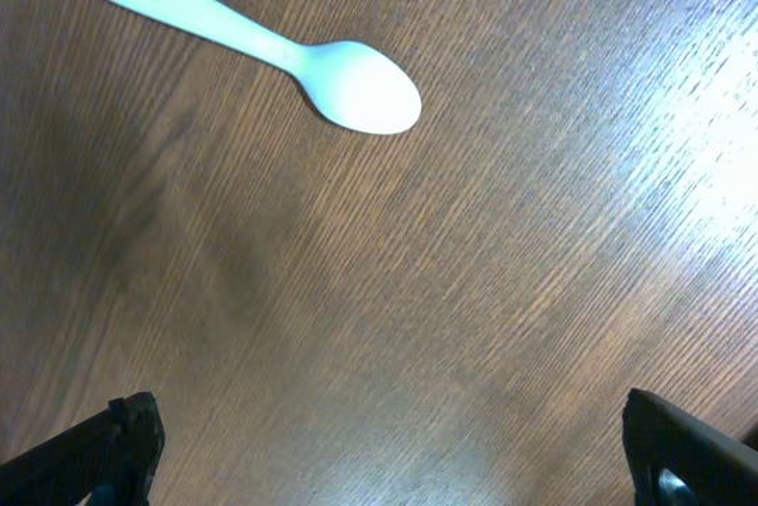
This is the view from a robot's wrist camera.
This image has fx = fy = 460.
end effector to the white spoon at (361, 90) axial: 0.128 meters
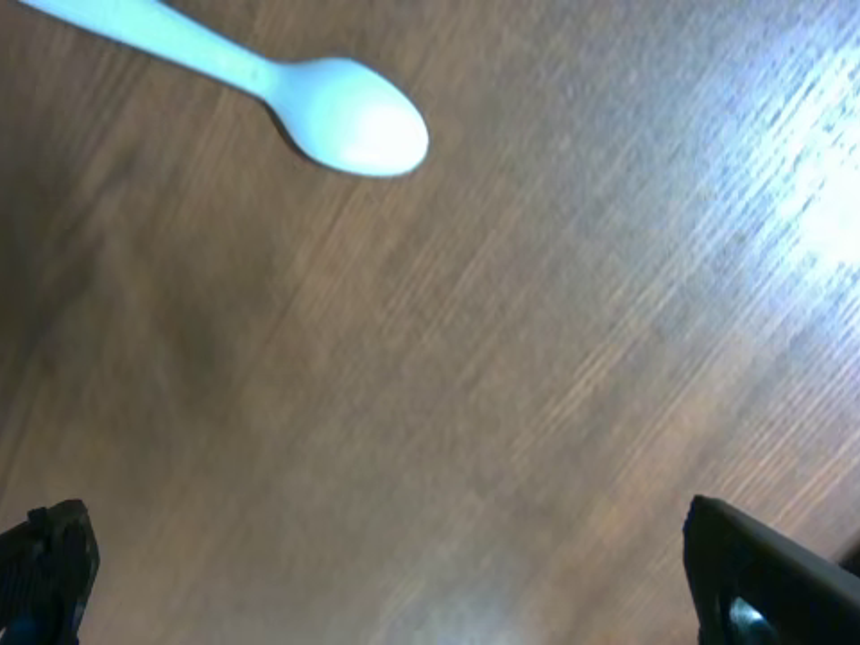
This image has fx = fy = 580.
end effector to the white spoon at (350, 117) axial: 0.128 meters
